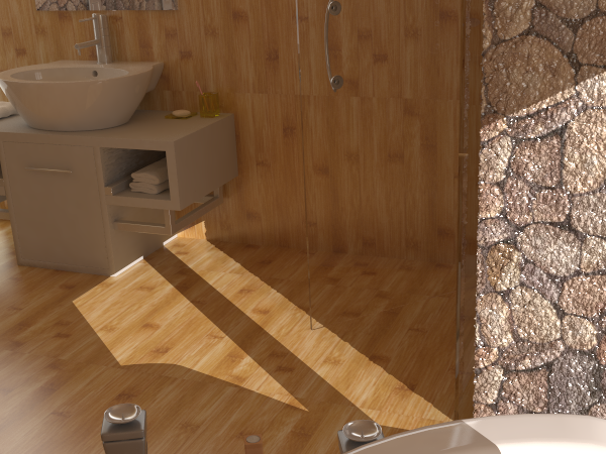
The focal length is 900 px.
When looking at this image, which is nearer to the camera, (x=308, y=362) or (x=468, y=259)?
(x=468, y=259)

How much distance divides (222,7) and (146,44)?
40cm

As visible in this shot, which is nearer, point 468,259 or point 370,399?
point 468,259

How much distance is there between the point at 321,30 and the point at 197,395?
1.15m

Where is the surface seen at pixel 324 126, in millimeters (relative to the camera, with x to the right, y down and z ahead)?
(68, -312, 2791)

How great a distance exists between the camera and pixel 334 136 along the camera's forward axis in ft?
9.24

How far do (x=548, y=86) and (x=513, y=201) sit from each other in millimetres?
279

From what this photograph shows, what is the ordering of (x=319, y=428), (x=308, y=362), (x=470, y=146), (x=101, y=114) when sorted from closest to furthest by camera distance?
(x=470, y=146)
(x=319, y=428)
(x=308, y=362)
(x=101, y=114)

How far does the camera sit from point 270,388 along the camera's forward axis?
266 centimetres

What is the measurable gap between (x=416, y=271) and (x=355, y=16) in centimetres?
91

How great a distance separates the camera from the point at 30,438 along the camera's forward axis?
2462 mm

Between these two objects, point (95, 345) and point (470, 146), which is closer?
point (470, 146)

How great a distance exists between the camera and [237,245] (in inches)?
152

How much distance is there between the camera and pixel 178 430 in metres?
2.47

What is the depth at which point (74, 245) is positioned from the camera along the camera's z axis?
3.61 meters

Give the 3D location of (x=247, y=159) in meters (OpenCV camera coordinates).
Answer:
(-0.23, -0.28, 3.76)

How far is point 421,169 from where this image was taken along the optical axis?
9.88 feet

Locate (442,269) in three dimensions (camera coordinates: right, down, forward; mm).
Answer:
(497, 153, 3175)

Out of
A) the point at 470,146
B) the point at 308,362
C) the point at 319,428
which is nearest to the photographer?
the point at 470,146

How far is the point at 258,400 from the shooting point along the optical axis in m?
2.60

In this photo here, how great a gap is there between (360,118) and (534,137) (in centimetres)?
90

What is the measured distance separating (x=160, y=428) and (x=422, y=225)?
115 centimetres

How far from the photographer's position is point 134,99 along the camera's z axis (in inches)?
140
